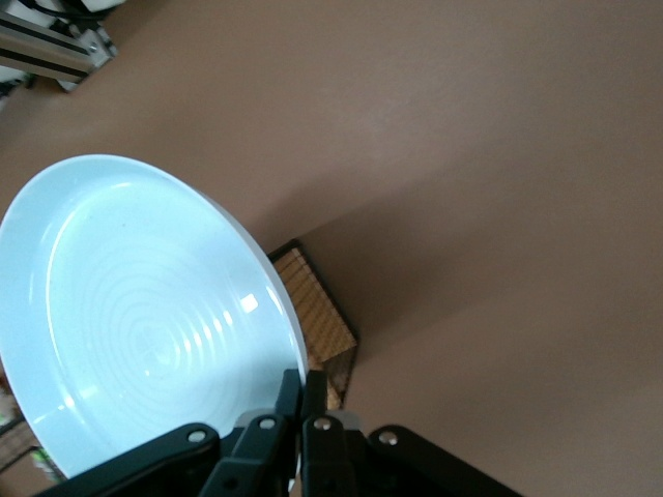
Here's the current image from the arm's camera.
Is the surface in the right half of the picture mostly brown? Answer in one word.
Yes
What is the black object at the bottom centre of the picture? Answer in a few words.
A robot gripper
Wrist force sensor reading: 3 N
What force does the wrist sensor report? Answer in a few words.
3 N
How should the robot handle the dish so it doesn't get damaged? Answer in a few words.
Grip the rim firmly but gently
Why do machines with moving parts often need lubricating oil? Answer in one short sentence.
Oil reduces friction and wear between the moving parts.
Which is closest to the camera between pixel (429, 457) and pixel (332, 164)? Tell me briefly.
pixel (429, 457)
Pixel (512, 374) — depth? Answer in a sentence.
It's about 51.2 cm away.
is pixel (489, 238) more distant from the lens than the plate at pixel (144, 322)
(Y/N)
Y
